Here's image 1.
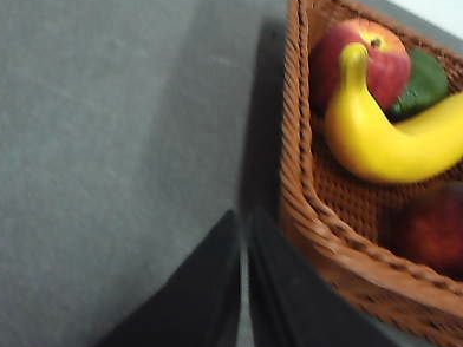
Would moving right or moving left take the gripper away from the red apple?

left

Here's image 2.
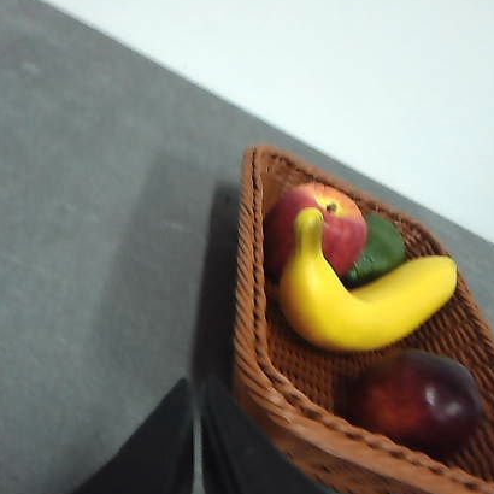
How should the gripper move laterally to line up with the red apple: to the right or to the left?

right

